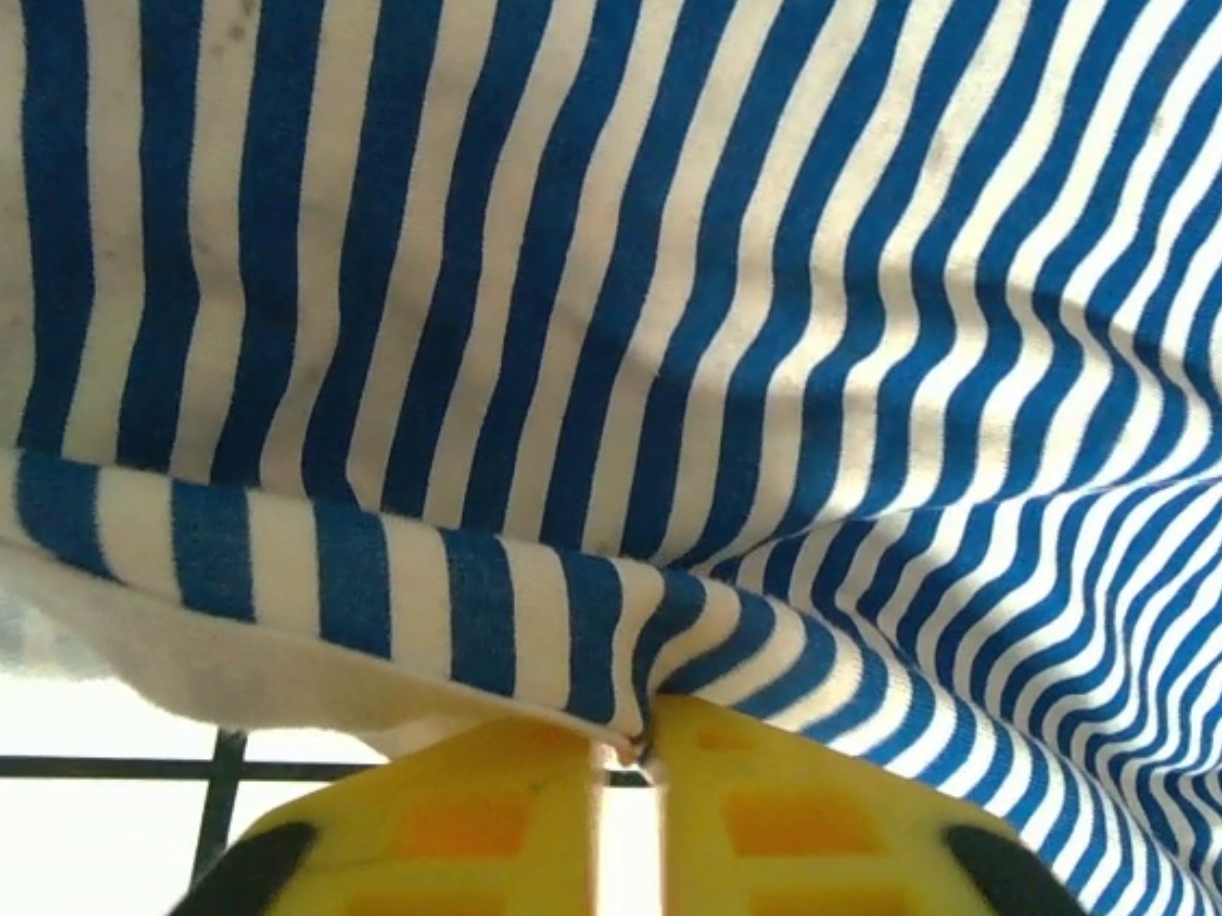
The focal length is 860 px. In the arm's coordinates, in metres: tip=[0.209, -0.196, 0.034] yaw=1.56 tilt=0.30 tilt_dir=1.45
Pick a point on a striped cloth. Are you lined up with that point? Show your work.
Striped cloth: pixel (578, 307)
Where the gripper would land: (571, 592)
Offset right in the picture ≈ 0.003 m
Offset up in the picture ≈ 0.040 m
Picture right, in the arm's axes = (cos(yaw), sin(yaw)) = (cos(1.56), sin(1.56)) = (0.011, 1.000)
Picture up, in the arm's axes = (-sin(yaw), cos(yaw)) = (-1.000, 0.011)
Move = offset right × picture right + offset up × picture up = 0.003 × (0.011, 1.000) + 0.040 × (-1.000, 0.011) = (-0.040, 0.003) m
Target = tip + move = (0.209, -0.196) + (-0.040, 0.003) = (0.169, -0.193) m
Length of the move = √((-0.040)² + 0.003²) = 0.040 m
Lined up (within 0.02 m)? 0.040 ≥ 0.02, so no
